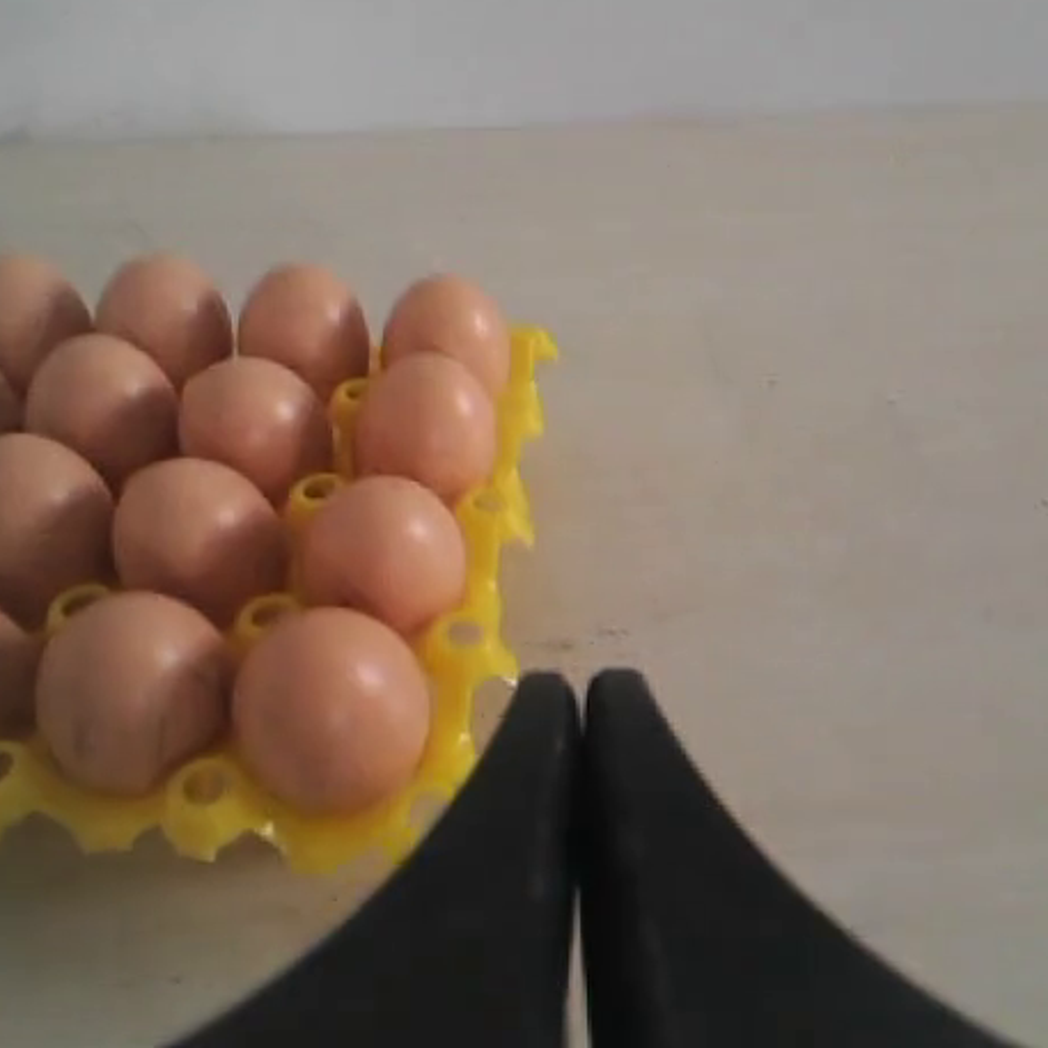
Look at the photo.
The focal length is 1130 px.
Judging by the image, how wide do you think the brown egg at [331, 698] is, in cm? The real-world width of the brown egg at [331, 698] is close to 4.4cm.
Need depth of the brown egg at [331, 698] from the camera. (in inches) The brown egg at [331, 698] is at a depth of 9.9in.
